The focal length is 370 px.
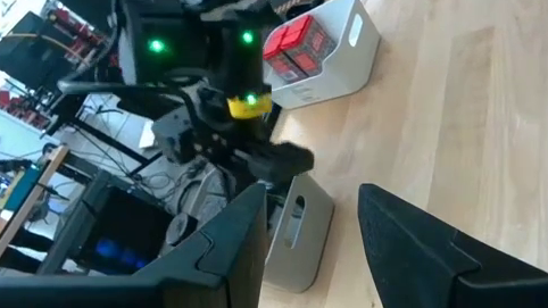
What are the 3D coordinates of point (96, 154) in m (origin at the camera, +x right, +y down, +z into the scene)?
(-1.620, -0.002, 3.347)

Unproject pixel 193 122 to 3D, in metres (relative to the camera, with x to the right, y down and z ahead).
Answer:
(-0.072, -0.029, 0.329)

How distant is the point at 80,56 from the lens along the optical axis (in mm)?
2998

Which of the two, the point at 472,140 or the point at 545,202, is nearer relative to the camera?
the point at 545,202

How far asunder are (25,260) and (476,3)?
9.730 feet

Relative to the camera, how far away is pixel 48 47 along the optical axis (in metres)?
2.956

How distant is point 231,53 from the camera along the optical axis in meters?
0.333

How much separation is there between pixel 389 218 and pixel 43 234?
125.23 inches

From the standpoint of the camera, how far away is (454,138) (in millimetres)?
384

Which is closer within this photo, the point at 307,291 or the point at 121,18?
the point at 121,18

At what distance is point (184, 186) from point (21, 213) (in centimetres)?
101.8

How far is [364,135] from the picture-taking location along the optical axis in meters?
0.481

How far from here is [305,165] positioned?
33.6 centimetres

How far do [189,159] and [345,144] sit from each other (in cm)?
23.6

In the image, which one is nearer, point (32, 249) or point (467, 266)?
point (467, 266)

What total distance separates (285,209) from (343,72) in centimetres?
22.6

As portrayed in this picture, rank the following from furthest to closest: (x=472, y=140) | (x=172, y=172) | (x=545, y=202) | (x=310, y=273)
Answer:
(x=172, y=172), (x=310, y=273), (x=472, y=140), (x=545, y=202)

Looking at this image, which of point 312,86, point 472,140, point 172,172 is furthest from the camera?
point 172,172

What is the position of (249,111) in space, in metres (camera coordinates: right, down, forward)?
(-0.024, -0.041, 0.356)

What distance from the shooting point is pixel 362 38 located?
0.526 meters

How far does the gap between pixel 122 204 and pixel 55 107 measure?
1117 mm

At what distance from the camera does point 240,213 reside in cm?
8.3

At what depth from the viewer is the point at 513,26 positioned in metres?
0.402
